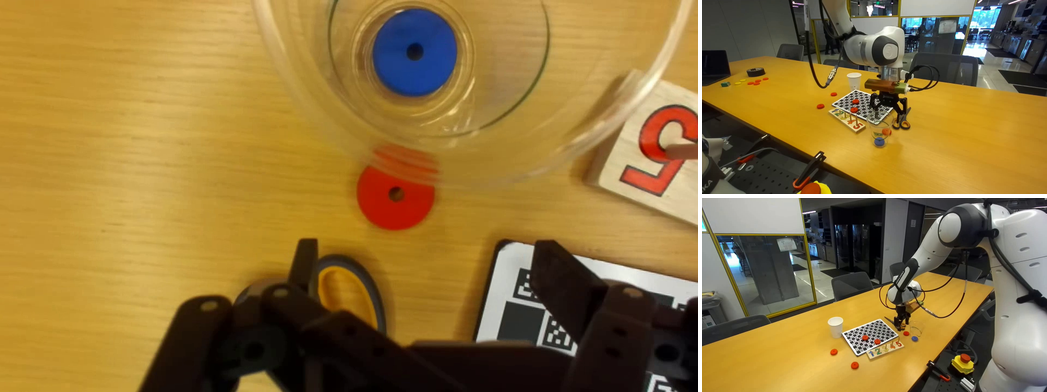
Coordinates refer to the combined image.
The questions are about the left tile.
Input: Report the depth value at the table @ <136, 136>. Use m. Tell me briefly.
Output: About 0.20 m from the camera.
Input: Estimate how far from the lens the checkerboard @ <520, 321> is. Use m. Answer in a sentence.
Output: The camera is 0.20 m from the checkerboard @ <520, 321>.
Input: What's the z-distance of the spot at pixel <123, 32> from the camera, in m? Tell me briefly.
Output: Maybe 0.19 m.
